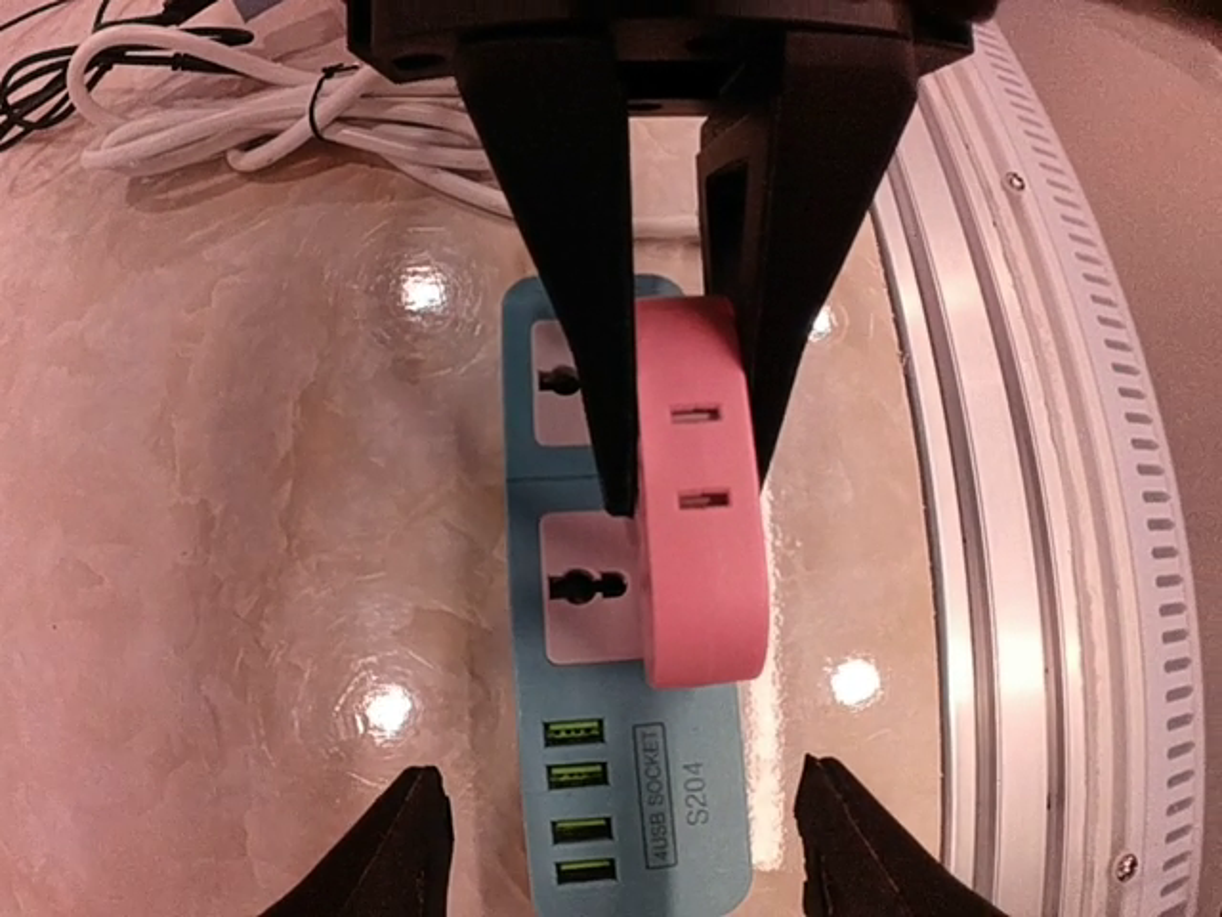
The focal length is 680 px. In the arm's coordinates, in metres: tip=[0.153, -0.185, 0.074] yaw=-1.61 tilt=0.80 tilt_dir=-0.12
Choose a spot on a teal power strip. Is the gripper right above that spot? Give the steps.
Teal power strip: at (634, 788)
Where the gripper would land: (604, 766)
Error right in the picture ≈ 0.006 m
Error up in the picture ≈ -0.005 m
Picture right, in the arm's axes = (cos(yaw), sin(yaw)) = (cos(-1.61), sin(-1.61)) = (-0.039, -0.999)
Picture up, in the arm's axes = (-sin(yaw), cos(yaw)) = (0.999, -0.039)
Move = error right × picture right + error up × picture up = 0.006 × (-0.039, -0.999) + (-0.005) × (0.999, -0.039) = (-0.005, -0.006) m
Target = tip + move = (0.153, -0.185) + (-0.005, -0.006) = (0.148, -0.191) m
Length of the move = √((-0.005)² + (-0.006)²) = 0.008 m
Lined up (within 0.02 m)? 0.008 < 0.02, so yes
